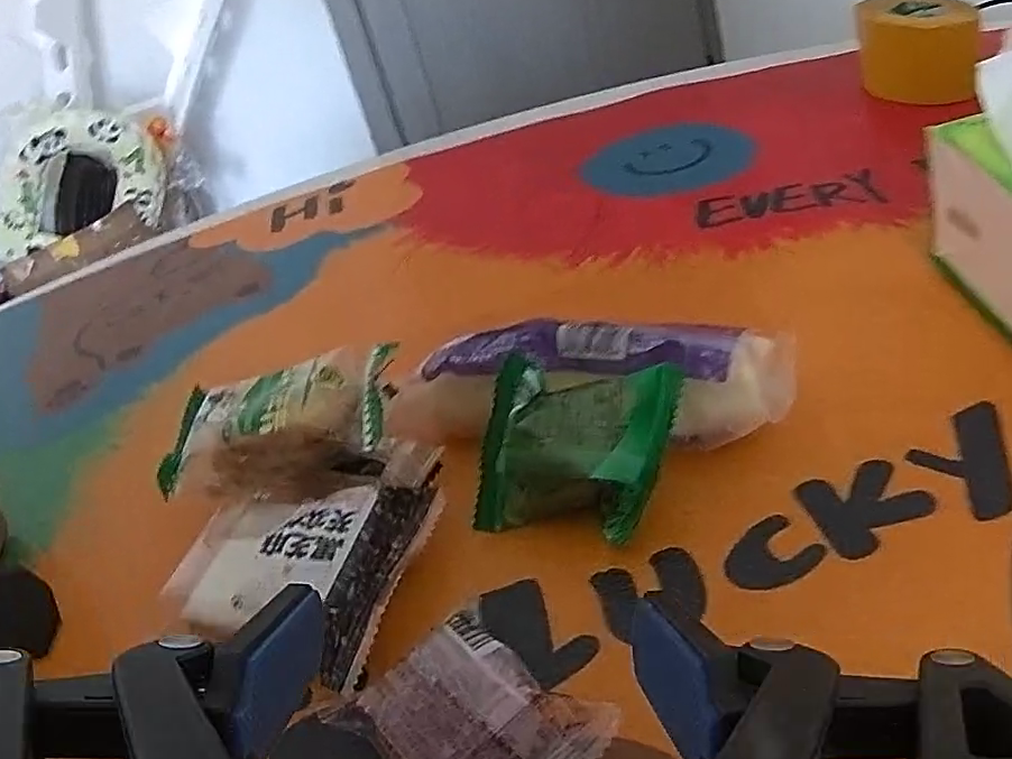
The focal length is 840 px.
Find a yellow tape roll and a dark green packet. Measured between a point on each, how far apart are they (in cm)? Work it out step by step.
Yellow tape roll: at (919, 42), depth ≈ 39.2 cm
Dark green packet: at (582, 446), depth ≈ 23.2 cm
Gap across the image ≈ 31.0 cm
Depth gap = 39.2 - 23.2 = 16.0 cm
Straight-line distance = √(gap across the image² + depth gap²) = √(31.0² + 16.0²) = 34.9 cm
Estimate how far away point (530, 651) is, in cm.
21.8
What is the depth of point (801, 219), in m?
0.35
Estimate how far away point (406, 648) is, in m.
0.23
